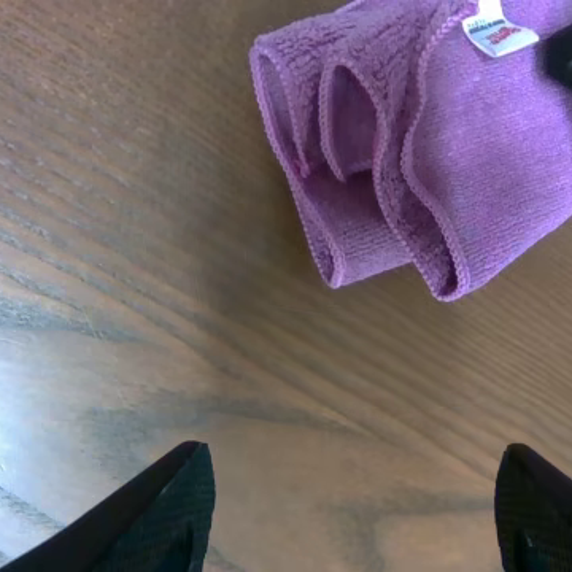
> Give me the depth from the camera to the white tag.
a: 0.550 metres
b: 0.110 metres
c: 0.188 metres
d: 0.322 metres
c
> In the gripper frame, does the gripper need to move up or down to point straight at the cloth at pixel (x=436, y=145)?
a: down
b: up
b
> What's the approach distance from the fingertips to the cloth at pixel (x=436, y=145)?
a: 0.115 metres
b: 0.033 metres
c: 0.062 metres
a
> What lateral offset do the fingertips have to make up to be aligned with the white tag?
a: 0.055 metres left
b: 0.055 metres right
b
